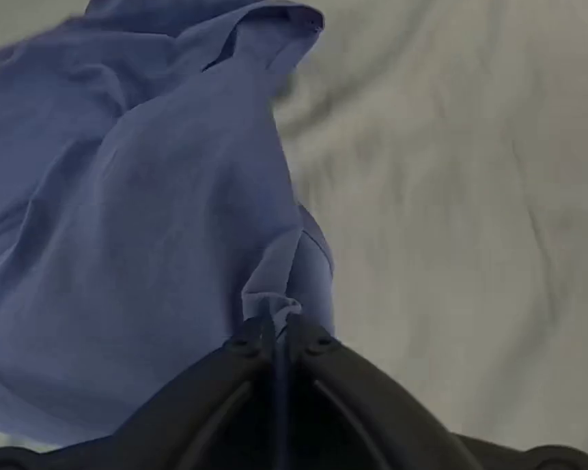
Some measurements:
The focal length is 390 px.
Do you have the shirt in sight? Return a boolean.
true
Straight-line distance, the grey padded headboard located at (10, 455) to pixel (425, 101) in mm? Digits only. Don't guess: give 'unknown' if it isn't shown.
unknown
